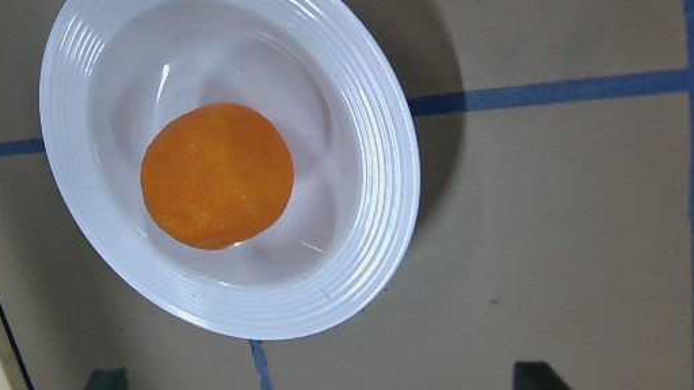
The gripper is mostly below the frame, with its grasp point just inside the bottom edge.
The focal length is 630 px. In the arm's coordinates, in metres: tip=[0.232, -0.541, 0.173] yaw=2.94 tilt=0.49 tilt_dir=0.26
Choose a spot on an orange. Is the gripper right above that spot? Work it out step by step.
Orange: pixel (217, 171)
Where the gripper would land: (445, 164)
Error right in the picture ≈ -0.090 m
Error up in the picture ≈ 0.007 m
Picture right, in the arm's axes = (cos(yaw), sin(yaw)) = (cos(2.94), sin(2.94)) = (-0.980, 0.200)
Picture up, in the arm's axes = (-sin(yaw), cos(yaw)) = (-0.200, -0.980)
Move = error right × picture right + error up × picture up = -0.090 × (-0.980, 0.200) + 0.007 × (-0.200, -0.980) = (0.087, -0.025) m
Goal = tip + move = (0.232, -0.541) + (0.087, -0.025) = (0.319, -0.566) m
Length of the move = √(0.087² + (-0.025)²) = 0.091 m
Lined up (within 0.02 m)? 0.091 ≥ 0.02, so no
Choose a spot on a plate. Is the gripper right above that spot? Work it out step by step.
Plate: pixel (183, 23)
Where the gripper would land: (445, 164)
Error right in the picture ≈ -0.131 m
Error up in the picture ≈ 0.068 m
Picture right, in the arm's axes = (cos(yaw), sin(yaw)) = (cos(2.94), sin(2.94)) = (-0.980, 0.200)
Picture up, in the arm's axes = (-sin(yaw), cos(yaw)) = (-0.200, -0.980)
Move = error right × picture right + error up × picture up = -0.131 × (-0.980, 0.200) + 0.068 × (-0.200, -0.980) = (0.115, -0.093) m
Goal = tip + move = (0.232, -0.541) + (0.115, -0.093) = (0.347, -0.634) m
Length of the move = √(0.115² + (-0.093)²) = 0.148 m
Lined up (within 0.02 m)? 0.148 ≥ 0.02, so no
